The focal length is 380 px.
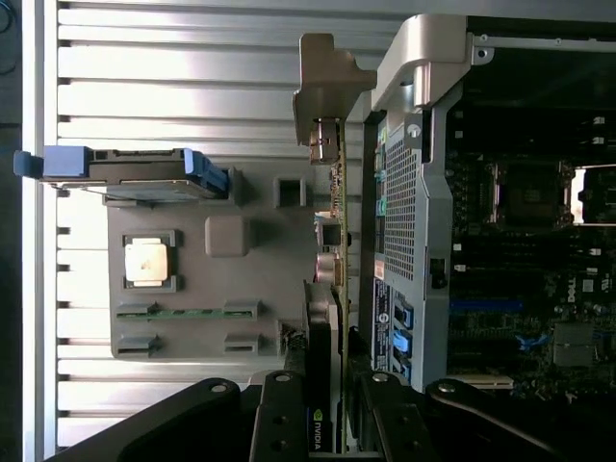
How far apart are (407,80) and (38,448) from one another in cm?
52.7

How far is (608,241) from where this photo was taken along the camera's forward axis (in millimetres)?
404

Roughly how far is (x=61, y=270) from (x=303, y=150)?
0.297 metres

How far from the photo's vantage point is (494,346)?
403 mm

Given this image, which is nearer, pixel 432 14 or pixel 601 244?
pixel 432 14

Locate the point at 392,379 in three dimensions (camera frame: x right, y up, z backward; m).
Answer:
(0.024, -0.041, -0.107)

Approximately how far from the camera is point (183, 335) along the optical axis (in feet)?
1.335

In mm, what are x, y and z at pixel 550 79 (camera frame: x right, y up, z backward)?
(206, 133, -318)

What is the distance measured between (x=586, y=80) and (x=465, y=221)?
0.159 meters

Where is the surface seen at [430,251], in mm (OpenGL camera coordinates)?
(81, -11, -247)

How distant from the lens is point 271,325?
1.349 feet

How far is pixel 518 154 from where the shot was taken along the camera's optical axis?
39.8cm

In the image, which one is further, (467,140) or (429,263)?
(467,140)

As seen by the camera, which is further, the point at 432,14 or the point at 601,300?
the point at 601,300

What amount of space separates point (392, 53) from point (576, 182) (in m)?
0.256

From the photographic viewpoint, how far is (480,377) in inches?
15.57

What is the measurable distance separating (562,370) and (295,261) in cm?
31.2

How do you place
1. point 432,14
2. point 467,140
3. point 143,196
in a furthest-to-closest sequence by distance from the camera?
point 467,140 → point 143,196 → point 432,14

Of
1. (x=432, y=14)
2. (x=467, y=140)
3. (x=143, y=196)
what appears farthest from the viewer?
(x=467, y=140)

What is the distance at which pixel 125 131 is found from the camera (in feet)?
1.341

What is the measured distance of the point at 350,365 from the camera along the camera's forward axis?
133 mm

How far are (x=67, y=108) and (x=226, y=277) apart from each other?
253 mm

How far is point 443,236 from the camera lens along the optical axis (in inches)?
9.71
